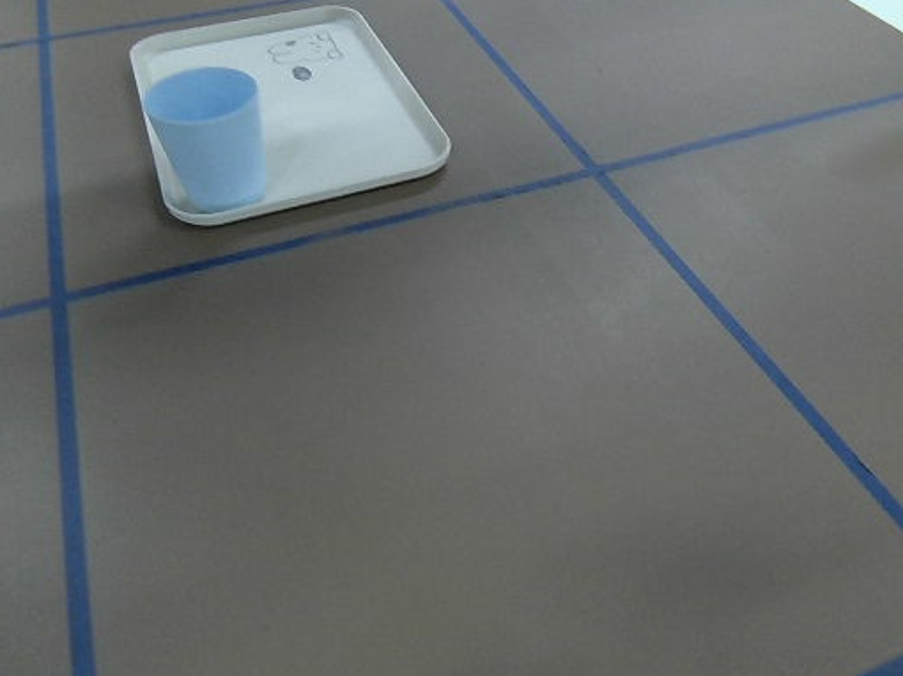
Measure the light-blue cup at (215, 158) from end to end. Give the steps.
Real span ≈ 10.3 cm
Opposite edges: (193, 69), (228, 208)
Span in the image = √((228 - 193)² + (208 - 69)²) = 143 px
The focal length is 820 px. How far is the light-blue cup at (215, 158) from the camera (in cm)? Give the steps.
Depth = focal length × real span / span in the image = 820 × 10.3 / 143 = 59.1 cm
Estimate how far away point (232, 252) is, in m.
0.575
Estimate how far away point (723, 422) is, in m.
0.469
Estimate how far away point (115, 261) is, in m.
0.568
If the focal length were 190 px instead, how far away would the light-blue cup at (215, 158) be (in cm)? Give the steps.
Depth = focal length × real span / span in the image = 190 × 10.3 / 143 = 13.7 cm
